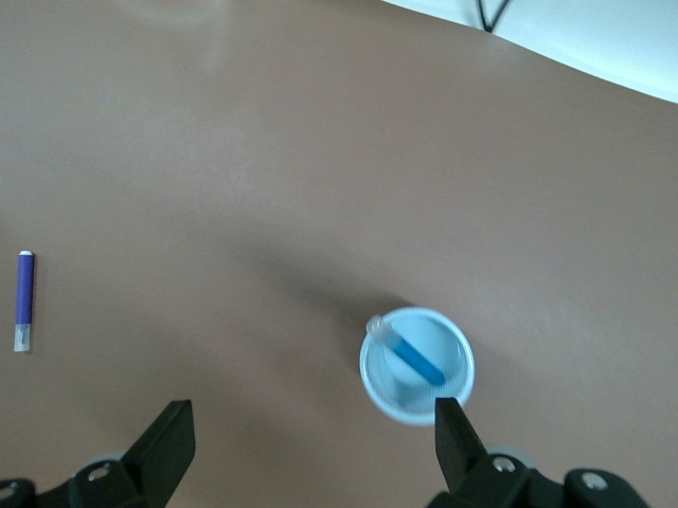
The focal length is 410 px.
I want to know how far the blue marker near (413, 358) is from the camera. Its depth is about 362mm.
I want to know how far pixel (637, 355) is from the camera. Its depth is about 373mm.
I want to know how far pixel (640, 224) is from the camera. Its depth is about 383mm.
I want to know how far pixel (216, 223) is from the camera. Its depth is about 491mm.
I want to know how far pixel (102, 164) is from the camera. Its depth is about 542mm.
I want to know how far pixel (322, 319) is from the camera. Its depth is about 448mm.
